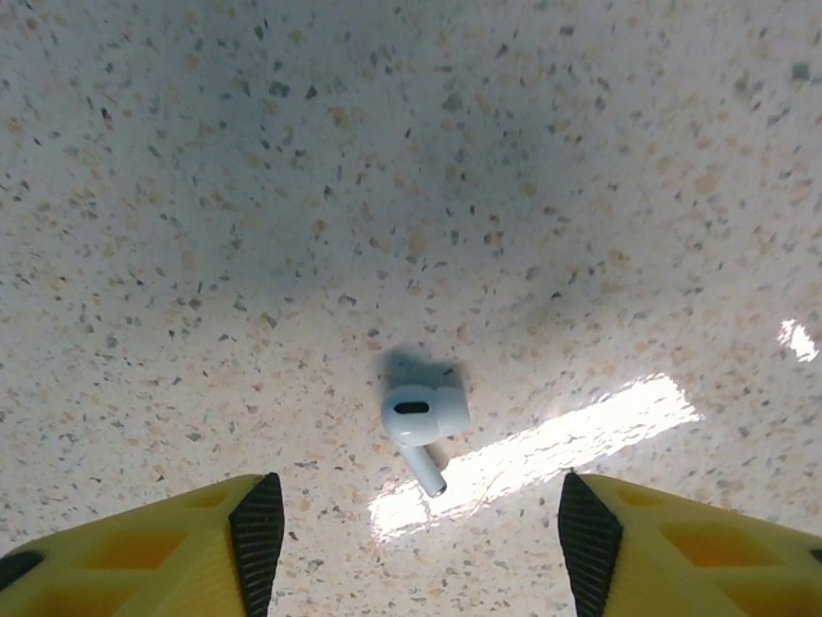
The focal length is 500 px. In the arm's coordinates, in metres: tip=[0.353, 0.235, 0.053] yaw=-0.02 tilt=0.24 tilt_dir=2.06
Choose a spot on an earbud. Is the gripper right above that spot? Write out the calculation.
Earbud: at (420, 414)
Going straight down, the gripper lands at: (436, 413)
Error right in the image ≈ -0.004 m
Error up in the image ≈ 0.000 m
Image right, in the arm's axes = (cos(yaw), sin(yaw)) = (cos(-0.02), sin(-0.02)) = (1.000, -0.020)
Image up, in the arm's axes = (-sin(yaw), cos(yaw)) = (0.020, 1.000)
Move = error right · image right + error up · image up = -0.004 · (1.000, -0.020) + 0.000 · (0.020, 1.000) = (-0.004, 0.000) m
Target = tip + move = (0.353, 0.235) + (-0.004, 0.000) = (0.349, 0.235) m
Distance to move = √((-0.004)² + 0.000²) = 0.004 m
Lined up (within 0.02 m)? 0.004 < 0.02, so yes
